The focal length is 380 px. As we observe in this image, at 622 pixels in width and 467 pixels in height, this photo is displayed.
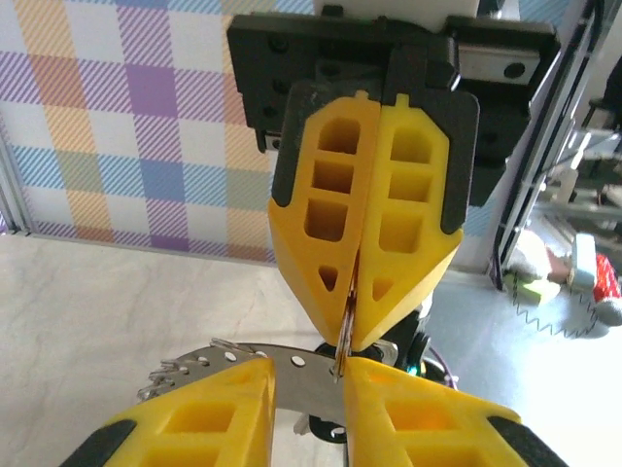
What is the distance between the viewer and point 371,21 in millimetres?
122

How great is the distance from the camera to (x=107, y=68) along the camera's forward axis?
26.67 inches

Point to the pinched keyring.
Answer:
[342,353]

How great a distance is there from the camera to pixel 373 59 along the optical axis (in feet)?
0.380

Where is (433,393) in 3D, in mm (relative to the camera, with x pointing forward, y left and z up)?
(72, -24, -30)

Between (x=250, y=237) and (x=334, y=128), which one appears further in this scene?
(x=250, y=237)

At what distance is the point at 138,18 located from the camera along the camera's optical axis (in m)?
0.630

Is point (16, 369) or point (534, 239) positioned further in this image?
point (534, 239)

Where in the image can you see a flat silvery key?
[293, 374]

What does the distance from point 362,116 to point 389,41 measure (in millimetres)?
28

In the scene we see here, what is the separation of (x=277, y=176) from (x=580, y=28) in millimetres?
684

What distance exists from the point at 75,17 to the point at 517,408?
92.7cm

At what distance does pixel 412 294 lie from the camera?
9.5 cm

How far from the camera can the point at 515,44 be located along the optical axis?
0.379 feet

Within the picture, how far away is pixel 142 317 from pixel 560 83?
763 millimetres

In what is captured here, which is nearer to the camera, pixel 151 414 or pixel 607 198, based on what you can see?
pixel 151 414

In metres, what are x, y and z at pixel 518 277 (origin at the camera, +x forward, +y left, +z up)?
(0.755, -0.424, -0.086)

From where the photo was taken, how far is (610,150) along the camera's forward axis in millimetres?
644

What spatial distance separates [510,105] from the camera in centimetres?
12.9
